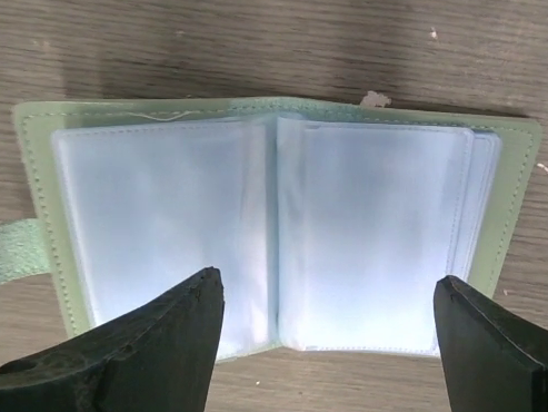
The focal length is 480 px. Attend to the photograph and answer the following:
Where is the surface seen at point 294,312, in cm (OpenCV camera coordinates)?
(0.8, 4.1, 18.4)

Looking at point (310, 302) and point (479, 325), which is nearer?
point (479, 325)

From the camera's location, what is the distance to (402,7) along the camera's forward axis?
0.142 metres

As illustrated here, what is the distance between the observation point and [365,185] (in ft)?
0.517

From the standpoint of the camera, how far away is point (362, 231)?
0.166 meters

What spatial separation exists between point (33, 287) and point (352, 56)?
160 millimetres

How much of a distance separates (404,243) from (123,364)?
0.359 ft

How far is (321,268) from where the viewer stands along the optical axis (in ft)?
0.572

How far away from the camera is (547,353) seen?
7.8cm

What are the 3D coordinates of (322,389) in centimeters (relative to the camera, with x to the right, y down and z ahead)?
(2.3, 8.4, 21.6)

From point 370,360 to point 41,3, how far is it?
17.7 cm

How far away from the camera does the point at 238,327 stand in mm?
183

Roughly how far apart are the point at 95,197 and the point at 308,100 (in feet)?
0.238

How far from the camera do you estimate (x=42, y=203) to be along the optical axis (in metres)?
0.173

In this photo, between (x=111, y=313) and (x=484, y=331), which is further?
(x=111, y=313)

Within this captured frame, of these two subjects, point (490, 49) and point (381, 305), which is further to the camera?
point (381, 305)

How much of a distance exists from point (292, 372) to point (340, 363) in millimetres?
22

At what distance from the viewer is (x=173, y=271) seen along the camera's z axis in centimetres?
16.9

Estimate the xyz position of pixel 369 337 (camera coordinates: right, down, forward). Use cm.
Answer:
(3.8, 5.2, 18.5)

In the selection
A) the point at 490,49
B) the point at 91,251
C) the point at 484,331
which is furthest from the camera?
the point at 91,251

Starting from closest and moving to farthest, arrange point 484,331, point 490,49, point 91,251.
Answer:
point 484,331 < point 490,49 < point 91,251

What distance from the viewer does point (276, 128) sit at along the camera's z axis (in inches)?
6.19

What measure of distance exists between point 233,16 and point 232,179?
5.0cm
